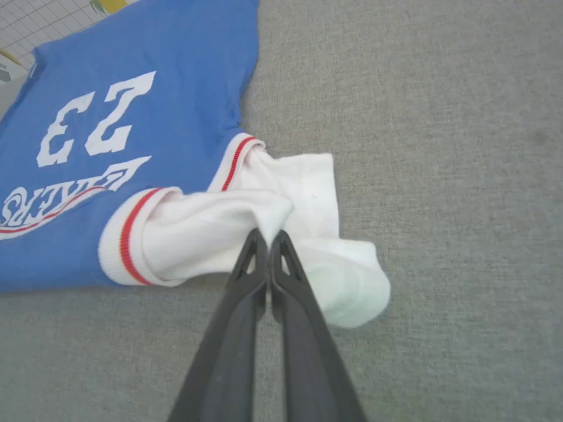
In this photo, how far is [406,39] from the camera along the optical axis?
0.628 feet

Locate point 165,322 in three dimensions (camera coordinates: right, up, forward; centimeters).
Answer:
(-6.8, -6.6, 16.5)

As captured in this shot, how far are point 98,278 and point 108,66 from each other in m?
0.244

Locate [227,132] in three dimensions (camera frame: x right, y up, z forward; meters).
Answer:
(-0.036, 0.053, 0.191)

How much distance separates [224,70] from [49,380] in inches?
9.99

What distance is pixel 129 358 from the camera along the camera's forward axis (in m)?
0.165

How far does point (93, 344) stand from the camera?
176 mm

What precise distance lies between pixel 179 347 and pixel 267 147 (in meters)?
0.131

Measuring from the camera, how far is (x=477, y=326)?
0.125 metres

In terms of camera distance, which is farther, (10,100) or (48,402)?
(10,100)

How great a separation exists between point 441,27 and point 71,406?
0.337 m

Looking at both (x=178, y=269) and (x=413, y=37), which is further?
(x=413, y=37)

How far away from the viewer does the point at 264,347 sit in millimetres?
141

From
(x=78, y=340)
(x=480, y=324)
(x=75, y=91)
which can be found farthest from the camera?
(x=75, y=91)

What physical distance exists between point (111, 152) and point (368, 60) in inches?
8.12

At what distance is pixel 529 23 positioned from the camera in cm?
17.3

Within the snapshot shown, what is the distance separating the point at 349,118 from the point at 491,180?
80mm

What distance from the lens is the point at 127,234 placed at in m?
0.130

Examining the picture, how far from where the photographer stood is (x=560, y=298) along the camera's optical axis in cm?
12.1

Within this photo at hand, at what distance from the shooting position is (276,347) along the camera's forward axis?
0.140 metres

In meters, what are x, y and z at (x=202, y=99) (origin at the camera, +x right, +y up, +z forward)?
(-0.060, 0.085, 0.216)

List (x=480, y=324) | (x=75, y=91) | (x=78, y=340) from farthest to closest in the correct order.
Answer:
(x=75, y=91) → (x=78, y=340) → (x=480, y=324)

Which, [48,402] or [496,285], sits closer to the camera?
[496,285]
